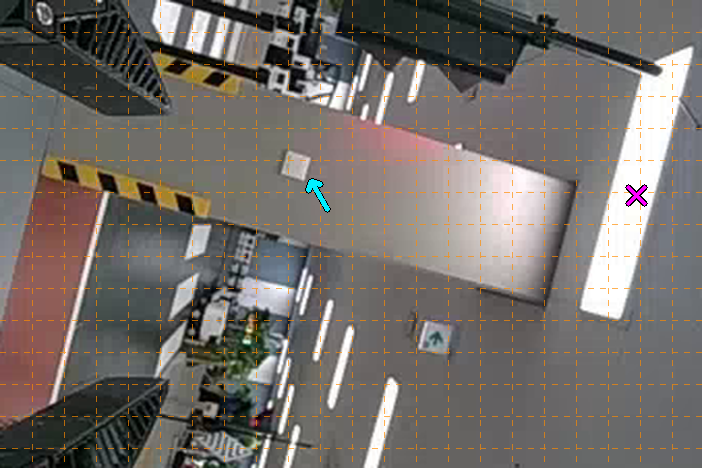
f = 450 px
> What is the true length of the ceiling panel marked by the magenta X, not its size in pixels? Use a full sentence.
The object referred to as the ceiling panel marked by the magenta X is roughly 1.20 m long.
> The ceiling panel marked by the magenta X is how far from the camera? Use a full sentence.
The ceiling panel marked by the magenta X sits 1.98 m from the camera.
